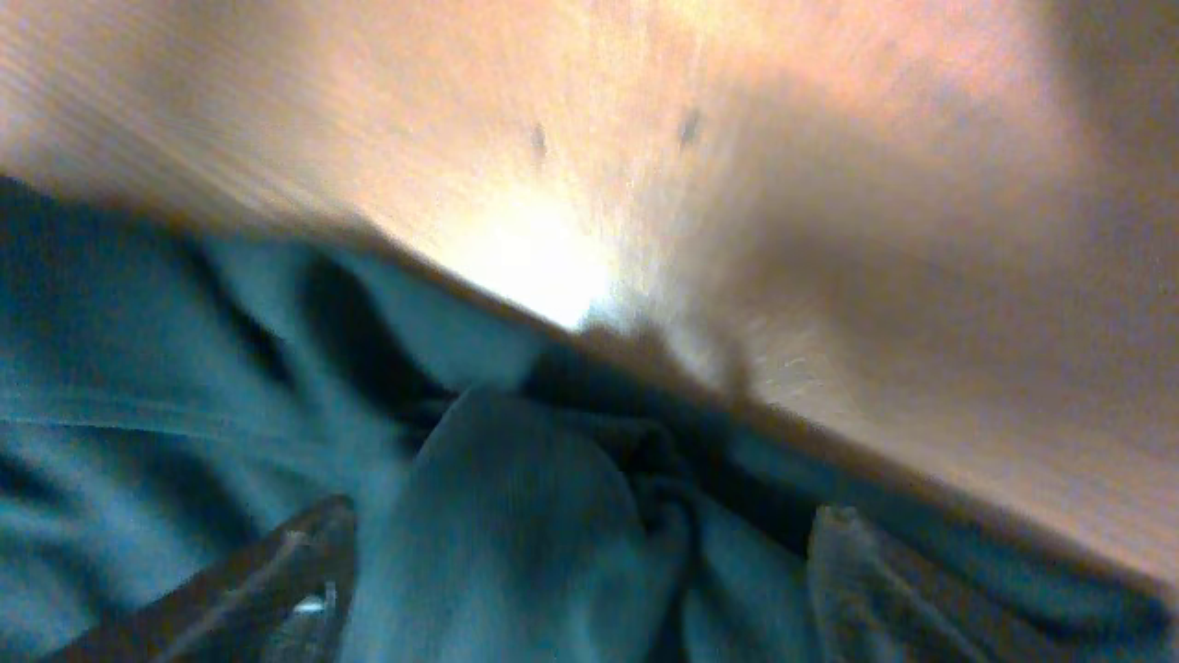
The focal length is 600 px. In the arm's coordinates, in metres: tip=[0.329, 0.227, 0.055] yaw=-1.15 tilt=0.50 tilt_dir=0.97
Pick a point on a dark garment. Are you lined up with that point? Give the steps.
Dark garment: at (244, 378)
Where the gripper would land: (626, 493)
Error right in the picture ≈ -0.103 m
Error up in the picture ≈ 0.021 m
Picture right, in the arm's axes = (cos(yaw), sin(yaw)) = (cos(-1.15), sin(-1.15)) = (0.408, -0.913)
Picture up, in the arm's axes = (-sin(yaw), cos(yaw)) = (0.913, 0.408)
Move = error right · picture right + error up · picture up = -0.103 · (0.408, -0.913) + 0.021 · (0.913, 0.408) = (-0.023, 0.103) m
New position = tip + move = (0.329, 0.227) + (-0.023, 0.103) = (0.306, 0.330) m
Distance to move = √((-0.023)² + 0.103²) = 0.106 m
Lined up (within 0.02 m)? 0.106 ≥ 0.02, so no
